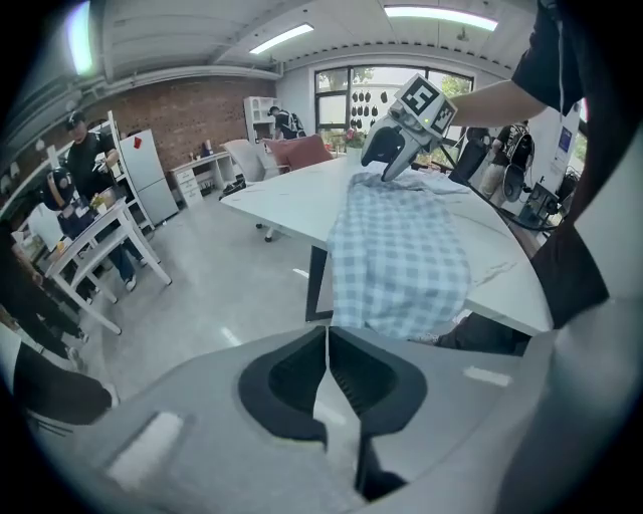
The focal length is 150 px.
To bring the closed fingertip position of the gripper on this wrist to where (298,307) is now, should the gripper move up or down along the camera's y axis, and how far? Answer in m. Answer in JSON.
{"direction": "down", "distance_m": 0.309}

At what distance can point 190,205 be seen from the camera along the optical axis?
7.315 ft

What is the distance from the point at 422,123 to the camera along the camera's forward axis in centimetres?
17.8

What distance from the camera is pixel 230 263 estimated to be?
1210 millimetres

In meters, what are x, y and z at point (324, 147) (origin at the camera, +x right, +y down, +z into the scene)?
(-0.006, -0.889, 1.141)

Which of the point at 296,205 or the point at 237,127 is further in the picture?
the point at 237,127

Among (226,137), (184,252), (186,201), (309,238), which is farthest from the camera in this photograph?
(226,137)

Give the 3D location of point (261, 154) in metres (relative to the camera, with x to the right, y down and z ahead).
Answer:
(-1.544, -2.393, 3.189)

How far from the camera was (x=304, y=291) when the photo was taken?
1027 millimetres

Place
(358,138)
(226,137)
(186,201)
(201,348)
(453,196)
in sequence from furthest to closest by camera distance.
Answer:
(226,137) → (186,201) → (201,348) → (358,138) → (453,196)

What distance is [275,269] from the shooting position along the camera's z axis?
1.17 metres

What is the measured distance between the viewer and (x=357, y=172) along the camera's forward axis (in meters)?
0.49

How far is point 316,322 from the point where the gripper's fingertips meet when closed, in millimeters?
841

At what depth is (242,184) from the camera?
100.75 inches

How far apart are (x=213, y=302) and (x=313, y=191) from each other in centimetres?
109.4

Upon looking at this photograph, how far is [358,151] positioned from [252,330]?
1105 mm

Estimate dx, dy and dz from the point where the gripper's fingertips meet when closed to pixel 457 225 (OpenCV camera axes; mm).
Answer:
(265, -107, 141)

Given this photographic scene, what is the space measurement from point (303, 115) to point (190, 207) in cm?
352.8

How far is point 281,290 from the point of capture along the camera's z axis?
102.6cm

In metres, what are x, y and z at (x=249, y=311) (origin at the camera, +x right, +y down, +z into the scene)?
(-0.491, 0.396, 0.896)

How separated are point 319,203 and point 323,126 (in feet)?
14.79

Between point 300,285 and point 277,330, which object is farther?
point 300,285

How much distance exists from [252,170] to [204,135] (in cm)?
282.2

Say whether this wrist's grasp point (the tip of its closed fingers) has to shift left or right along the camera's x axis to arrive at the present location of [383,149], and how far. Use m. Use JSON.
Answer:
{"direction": "right", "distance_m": 0.117}

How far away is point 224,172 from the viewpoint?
280.4 cm

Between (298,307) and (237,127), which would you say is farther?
(237,127)

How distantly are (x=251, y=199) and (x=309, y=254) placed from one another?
1001 mm
